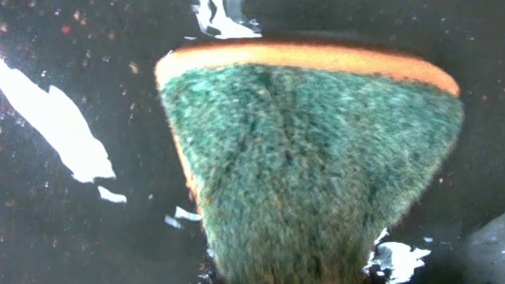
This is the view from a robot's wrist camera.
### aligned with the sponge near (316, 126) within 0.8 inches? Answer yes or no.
no

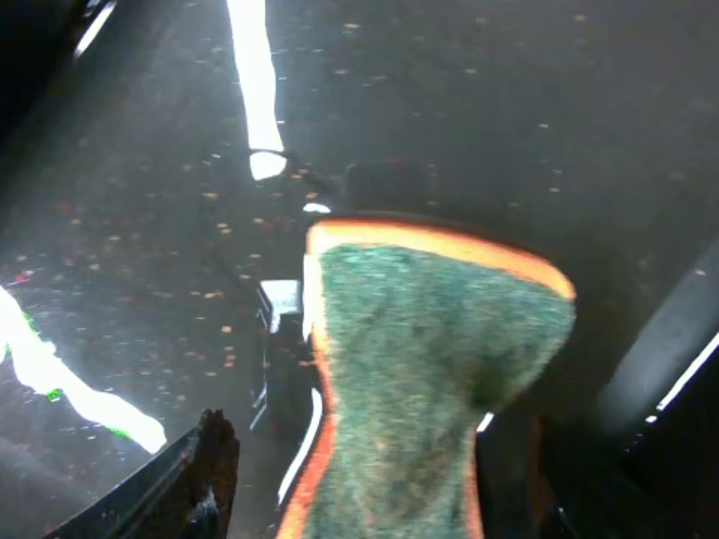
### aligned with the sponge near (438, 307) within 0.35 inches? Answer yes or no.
no

